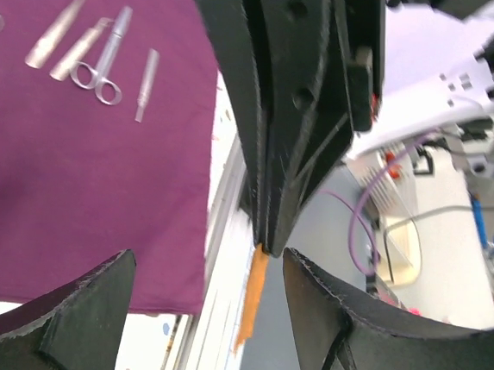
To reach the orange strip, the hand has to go right.
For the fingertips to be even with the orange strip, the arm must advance 0.8 cm.
